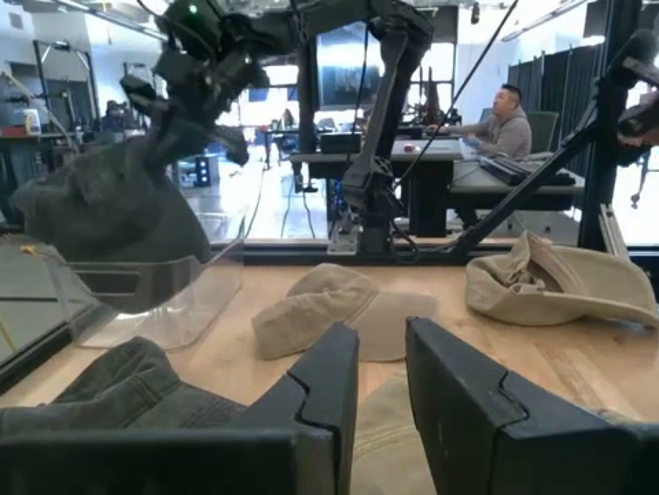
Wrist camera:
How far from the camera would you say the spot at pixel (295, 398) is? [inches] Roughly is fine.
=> 3
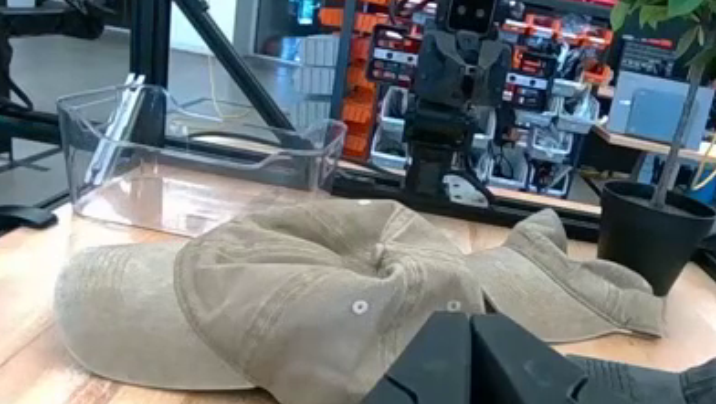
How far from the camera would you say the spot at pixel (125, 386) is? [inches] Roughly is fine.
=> 14
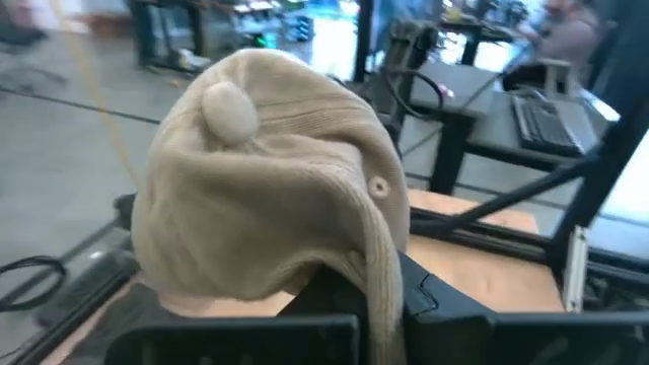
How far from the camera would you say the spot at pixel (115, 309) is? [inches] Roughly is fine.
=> 20
